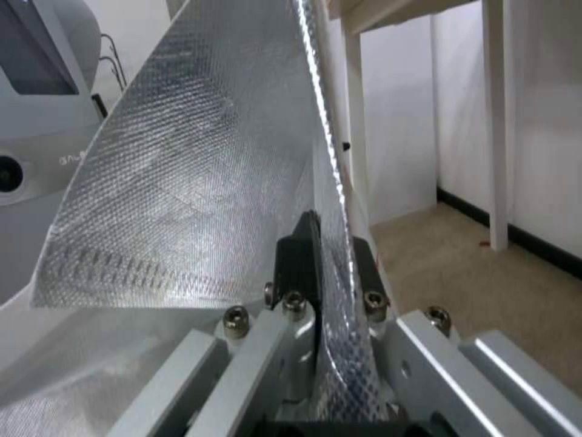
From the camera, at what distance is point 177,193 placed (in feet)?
0.563

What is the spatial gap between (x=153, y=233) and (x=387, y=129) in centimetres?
132.8

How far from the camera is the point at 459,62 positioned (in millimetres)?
1149

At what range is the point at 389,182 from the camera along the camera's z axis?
141.4cm

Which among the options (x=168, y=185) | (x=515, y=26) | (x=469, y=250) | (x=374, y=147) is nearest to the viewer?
(x=168, y=185)

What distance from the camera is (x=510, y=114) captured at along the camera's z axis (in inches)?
38.41

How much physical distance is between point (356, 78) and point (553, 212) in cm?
68.6

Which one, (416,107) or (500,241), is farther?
(416,107)

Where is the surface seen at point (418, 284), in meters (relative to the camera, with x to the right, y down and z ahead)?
(0.441, 0.165, 1.030)

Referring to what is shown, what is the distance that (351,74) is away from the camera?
849mm

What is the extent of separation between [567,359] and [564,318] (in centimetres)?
12.7

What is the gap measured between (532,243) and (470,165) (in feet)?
1.079

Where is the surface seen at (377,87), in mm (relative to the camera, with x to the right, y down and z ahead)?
(375, -449, 1299)

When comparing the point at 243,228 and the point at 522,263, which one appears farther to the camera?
the point at 522,263

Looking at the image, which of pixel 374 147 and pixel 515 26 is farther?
pixel 374 147

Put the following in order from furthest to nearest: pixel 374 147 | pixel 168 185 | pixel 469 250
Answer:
1. pixel 374 147
2. pixel 469 250
3. pixel 168 185

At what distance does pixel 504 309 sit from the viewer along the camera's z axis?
2.755 ft

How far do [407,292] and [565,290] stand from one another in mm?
429

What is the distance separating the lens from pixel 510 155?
1.008m

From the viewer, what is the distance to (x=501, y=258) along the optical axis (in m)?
1.019

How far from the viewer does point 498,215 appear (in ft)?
3.380

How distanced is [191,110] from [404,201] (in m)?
1.425

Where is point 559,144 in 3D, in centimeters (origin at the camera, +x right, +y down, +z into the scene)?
(76.7, -16.9, 83.7)
